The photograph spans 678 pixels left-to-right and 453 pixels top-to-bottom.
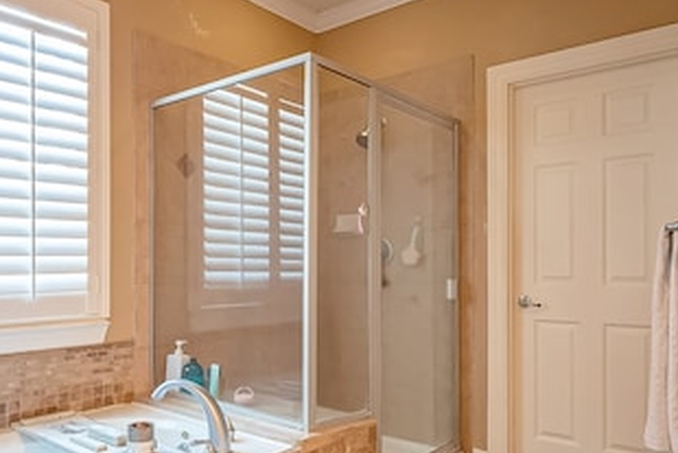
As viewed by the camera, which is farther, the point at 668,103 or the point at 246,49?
the point at 246,49

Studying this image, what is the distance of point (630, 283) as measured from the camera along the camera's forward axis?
263cm

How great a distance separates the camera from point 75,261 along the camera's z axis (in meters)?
2.23

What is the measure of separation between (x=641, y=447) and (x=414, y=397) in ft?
3.30

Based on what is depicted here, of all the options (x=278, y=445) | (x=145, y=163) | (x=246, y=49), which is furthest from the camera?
(x=246, y=49)

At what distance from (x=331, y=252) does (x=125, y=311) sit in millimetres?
943

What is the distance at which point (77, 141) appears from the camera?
226 cm

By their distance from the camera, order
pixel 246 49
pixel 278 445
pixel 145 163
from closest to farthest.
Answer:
pixel 278 445 → pixel 145 163 → pixel 246 49

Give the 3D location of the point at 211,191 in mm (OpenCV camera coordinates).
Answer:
(-619, -163, 2665)

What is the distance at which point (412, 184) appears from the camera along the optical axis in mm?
2810

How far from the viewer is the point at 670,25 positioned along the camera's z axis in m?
2.46

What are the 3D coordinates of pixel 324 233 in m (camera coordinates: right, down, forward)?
(-0.07, 0.03, 2.30)

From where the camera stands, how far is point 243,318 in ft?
8.61

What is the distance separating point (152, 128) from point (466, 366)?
77.7 inches

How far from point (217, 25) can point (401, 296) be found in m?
1.67

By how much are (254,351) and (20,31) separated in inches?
63.3

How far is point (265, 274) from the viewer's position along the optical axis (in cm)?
256

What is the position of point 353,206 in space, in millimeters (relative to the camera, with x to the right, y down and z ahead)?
(51, -83, 2476)

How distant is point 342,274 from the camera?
2410 millimetres

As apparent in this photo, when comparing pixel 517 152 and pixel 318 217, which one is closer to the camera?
pixel 318 217

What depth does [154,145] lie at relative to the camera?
8.37 feet

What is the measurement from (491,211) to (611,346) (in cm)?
83

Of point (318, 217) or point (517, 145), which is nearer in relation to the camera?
point (318, 217)
